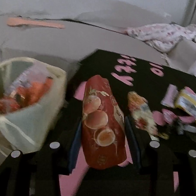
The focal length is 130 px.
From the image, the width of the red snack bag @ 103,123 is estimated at 4 cm.
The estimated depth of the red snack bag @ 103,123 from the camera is 11 cm.
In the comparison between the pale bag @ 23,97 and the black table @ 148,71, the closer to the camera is the pale bag.
